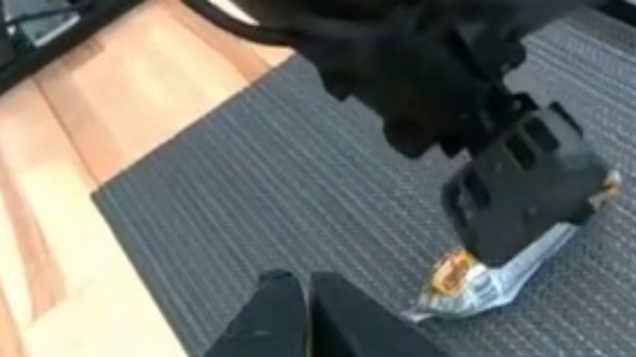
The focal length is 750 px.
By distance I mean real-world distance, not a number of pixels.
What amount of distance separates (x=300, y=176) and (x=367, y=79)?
0.22m

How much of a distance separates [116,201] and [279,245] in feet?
0.48

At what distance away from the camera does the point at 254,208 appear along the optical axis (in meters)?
0.50

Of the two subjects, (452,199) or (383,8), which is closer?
(383,8)

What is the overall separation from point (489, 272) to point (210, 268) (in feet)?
0.58

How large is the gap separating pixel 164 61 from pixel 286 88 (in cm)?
13.7

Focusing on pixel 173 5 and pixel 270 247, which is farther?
pixel 173 5

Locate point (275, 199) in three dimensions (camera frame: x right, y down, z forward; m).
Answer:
(-0.030, 0.014, 0.504)

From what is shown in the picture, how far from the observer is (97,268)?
0.51m

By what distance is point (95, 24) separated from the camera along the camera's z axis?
2.333 ft

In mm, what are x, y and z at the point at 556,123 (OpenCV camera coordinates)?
(85, -20, 280)

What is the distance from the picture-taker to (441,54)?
29.8 centimetres

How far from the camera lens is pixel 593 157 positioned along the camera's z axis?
268 mm

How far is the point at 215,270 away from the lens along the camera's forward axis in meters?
0.48

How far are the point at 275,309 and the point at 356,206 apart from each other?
15.46 inches

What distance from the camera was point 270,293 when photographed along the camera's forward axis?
96 mm

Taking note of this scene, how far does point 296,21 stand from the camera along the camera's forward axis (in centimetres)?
27.7

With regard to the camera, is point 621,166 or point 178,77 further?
point 178,77

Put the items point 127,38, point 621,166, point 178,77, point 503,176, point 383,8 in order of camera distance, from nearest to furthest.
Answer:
point 383,8, point 503,176, point 621,166, point 178,77, point 127,38

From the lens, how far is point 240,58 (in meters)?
0.62

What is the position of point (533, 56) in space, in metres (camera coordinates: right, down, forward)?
(0.144, -0.083, 0.525)

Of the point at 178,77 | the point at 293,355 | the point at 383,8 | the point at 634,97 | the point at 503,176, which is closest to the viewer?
the point at 293,355

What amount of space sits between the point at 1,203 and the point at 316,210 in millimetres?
272
